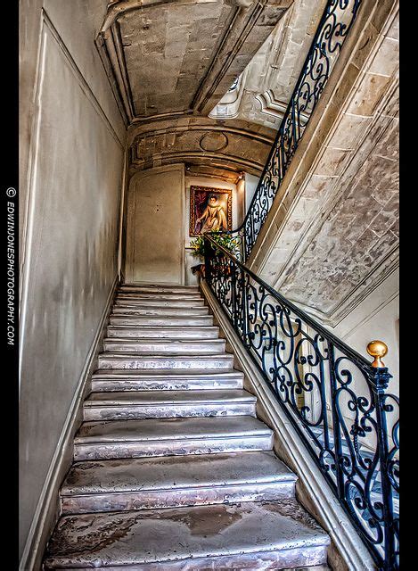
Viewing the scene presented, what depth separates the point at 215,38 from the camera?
3.20 metres

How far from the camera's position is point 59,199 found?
1.86m

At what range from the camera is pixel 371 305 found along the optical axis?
4934 millimetres

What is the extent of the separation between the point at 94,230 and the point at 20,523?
213cm

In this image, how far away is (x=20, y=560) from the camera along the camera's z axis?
4.19 feet

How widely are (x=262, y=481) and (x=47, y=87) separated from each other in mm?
2386

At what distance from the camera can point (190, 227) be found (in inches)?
304

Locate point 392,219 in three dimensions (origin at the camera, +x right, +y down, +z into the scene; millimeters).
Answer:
(2006, -716, 3635)

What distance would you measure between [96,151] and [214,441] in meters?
2.51

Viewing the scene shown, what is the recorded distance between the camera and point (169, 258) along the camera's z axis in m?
7.42

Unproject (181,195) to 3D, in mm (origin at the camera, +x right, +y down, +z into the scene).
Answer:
(-637, -2065, 7668)

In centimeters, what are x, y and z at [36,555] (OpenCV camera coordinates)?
(-71, 111, 137)

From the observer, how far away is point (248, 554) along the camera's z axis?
4.92ft

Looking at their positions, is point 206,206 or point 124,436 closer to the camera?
point 124,436

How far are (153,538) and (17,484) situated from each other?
2.54 feet

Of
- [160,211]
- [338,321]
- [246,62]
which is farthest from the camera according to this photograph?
[160,211]

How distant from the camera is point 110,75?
3186 millimetres

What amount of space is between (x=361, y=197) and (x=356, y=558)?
306 cm

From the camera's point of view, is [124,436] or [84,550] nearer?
[84,550]

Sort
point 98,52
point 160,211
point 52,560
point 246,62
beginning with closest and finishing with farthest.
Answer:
point 52,560 → point 98,52 → point 246,62 → point 160,211

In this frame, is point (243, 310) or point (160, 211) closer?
point (243, 310)

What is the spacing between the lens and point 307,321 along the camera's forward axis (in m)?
2.12

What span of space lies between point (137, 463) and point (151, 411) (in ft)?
1.51
